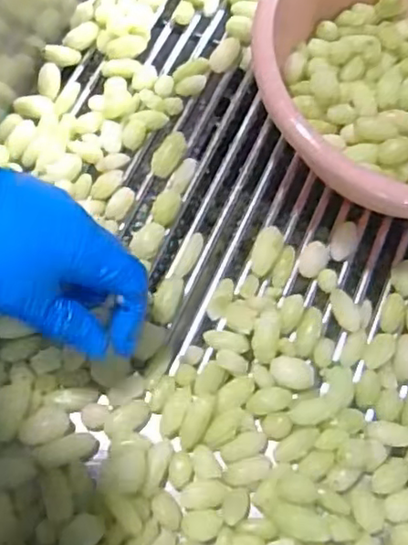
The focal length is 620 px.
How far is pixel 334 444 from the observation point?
385 millimetres

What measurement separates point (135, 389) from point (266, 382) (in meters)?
0.084

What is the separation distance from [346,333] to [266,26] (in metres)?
0.210

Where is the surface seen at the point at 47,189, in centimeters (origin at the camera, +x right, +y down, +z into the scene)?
(-8.5, -4.6, 33.7)

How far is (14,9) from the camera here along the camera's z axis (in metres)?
0.486

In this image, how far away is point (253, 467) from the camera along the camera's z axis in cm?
38.7

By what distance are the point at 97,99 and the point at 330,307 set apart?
23.4 centimetres

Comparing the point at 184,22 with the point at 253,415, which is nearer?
the point at 253,415

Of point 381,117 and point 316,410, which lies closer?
point 316,410

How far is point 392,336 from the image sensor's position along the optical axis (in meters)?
0.413

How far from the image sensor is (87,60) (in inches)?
19.18

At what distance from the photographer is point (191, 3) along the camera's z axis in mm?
496

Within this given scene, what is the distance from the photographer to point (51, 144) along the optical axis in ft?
1.494

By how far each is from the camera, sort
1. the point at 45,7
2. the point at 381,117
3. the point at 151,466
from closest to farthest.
the point at 151,466 → the point at 381,117 → the point at 45,7

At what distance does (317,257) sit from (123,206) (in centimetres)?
14.4

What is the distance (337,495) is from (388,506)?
3.1 cm

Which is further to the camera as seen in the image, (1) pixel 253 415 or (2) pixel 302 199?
(2) pixel 302 199

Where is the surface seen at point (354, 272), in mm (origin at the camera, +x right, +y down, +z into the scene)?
(106, -1, 433)

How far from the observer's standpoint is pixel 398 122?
1.417ft

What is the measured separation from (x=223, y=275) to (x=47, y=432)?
0.491 feet

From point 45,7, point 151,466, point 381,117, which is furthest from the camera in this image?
point 45,7

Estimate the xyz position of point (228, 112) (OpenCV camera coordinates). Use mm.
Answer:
(20, -126, 476)

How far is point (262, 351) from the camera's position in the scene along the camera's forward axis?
1.334ft
